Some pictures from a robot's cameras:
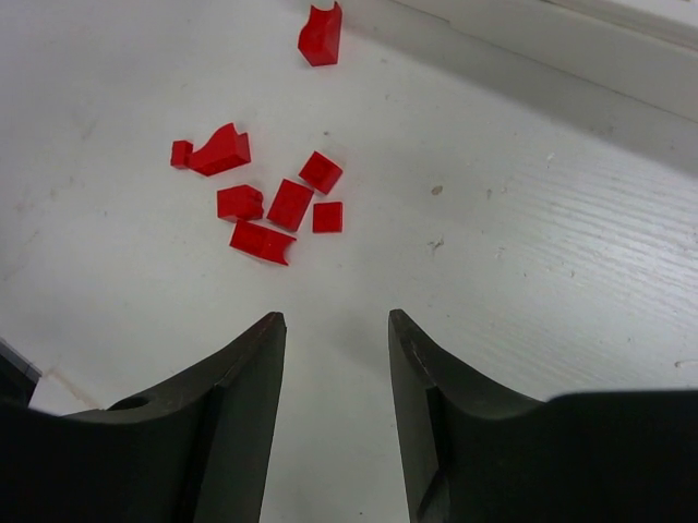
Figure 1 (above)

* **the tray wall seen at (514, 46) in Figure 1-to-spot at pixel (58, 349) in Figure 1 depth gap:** 88 mm
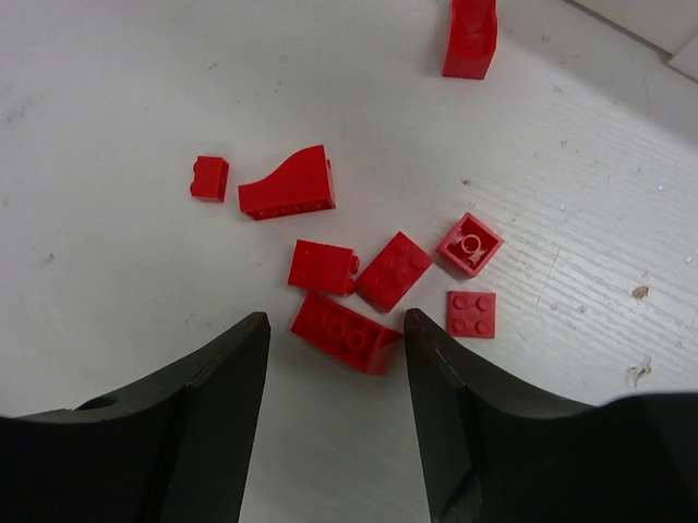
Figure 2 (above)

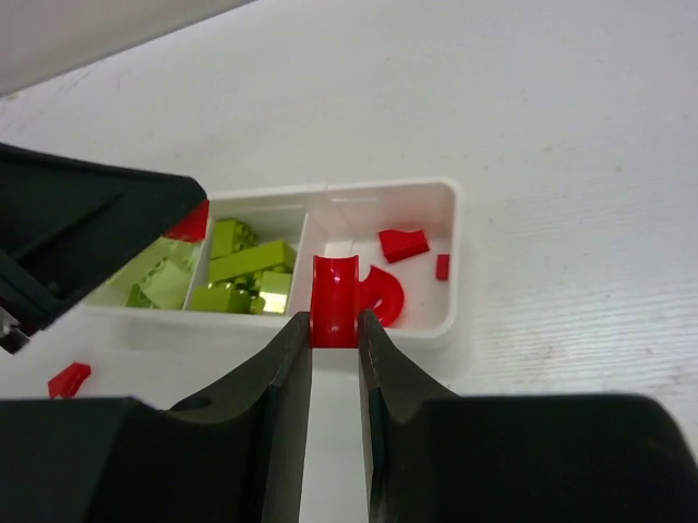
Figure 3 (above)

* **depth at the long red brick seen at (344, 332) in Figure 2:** 142 mm
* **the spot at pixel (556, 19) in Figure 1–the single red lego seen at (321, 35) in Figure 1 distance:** 118 mm
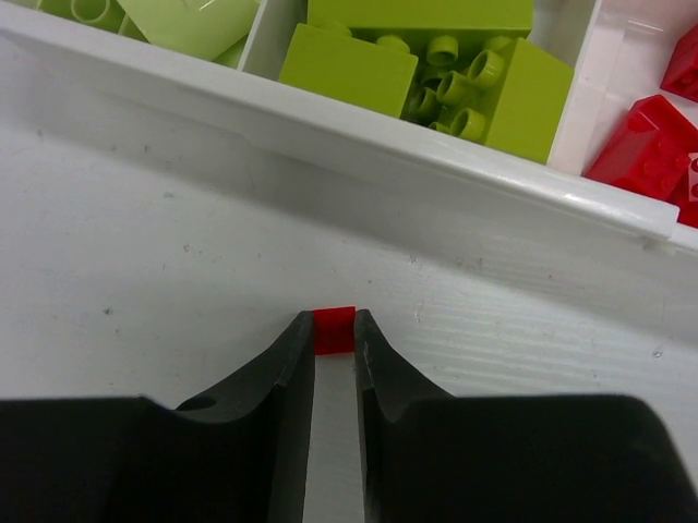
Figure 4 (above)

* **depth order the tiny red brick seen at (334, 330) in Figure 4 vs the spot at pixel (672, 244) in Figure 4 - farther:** The tiny red brick seen at (334, 330) in Figure 4
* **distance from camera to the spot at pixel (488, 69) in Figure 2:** 153 mm
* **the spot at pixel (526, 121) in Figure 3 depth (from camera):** 322 mm
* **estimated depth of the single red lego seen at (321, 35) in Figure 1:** 226 mm
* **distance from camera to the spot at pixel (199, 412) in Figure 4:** 67 mm
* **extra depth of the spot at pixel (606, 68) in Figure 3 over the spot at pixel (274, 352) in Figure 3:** 213 mm
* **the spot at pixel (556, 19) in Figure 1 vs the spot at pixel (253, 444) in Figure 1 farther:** The spot at pixel (556, 19) in Figure 1
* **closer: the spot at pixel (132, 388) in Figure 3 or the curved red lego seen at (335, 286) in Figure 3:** The curved red lego seen at (335, 286) in Figure 3
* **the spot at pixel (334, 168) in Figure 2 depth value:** 162 mm
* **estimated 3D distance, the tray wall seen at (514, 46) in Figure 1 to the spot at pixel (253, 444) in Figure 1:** 200 mm
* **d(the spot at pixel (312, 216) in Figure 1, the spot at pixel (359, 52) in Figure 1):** 93 mm
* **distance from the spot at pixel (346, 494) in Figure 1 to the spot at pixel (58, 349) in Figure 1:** 216 mm
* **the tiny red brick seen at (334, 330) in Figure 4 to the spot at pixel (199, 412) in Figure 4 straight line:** 85 mm
